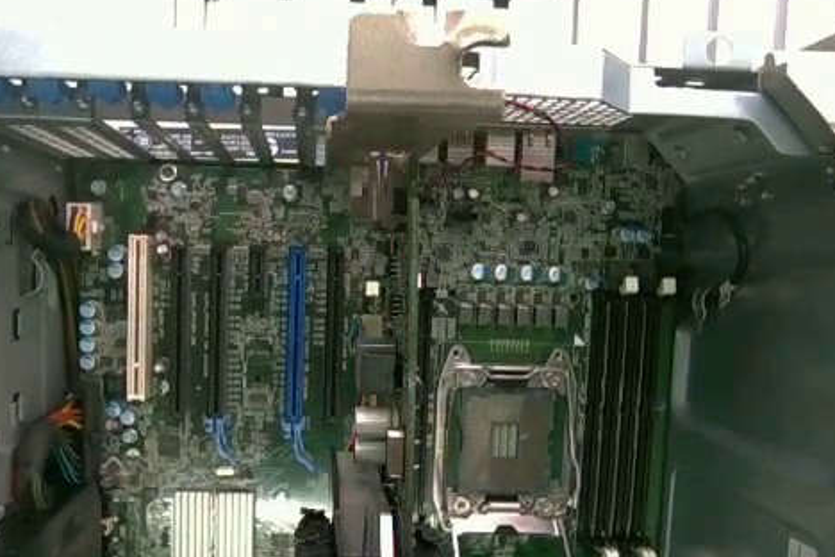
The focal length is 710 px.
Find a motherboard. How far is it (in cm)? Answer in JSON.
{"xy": [470, 306], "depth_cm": 37.3}
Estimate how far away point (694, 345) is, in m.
0.37
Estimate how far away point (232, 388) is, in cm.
37.6
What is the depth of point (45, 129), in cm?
27.9
